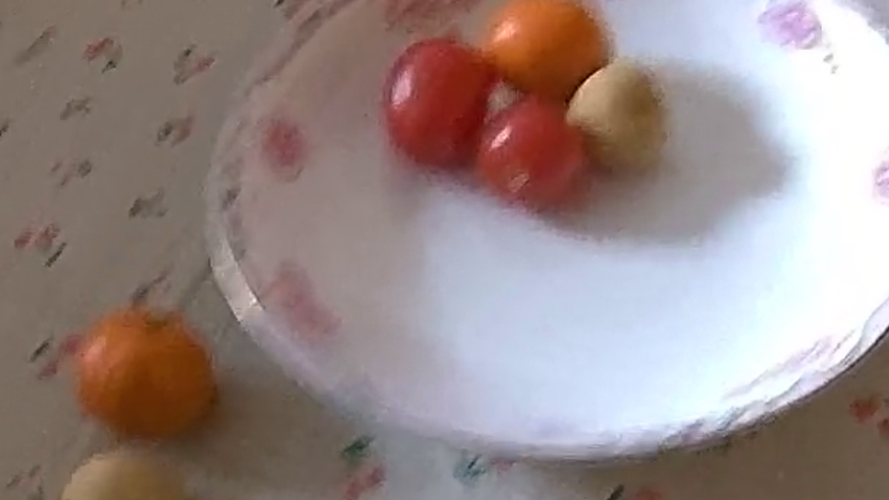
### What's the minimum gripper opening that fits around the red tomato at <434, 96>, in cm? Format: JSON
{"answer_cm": 2.9}

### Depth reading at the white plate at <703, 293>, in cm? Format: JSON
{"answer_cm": 27.0}

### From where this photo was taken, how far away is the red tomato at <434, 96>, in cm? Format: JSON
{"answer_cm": 28.6}

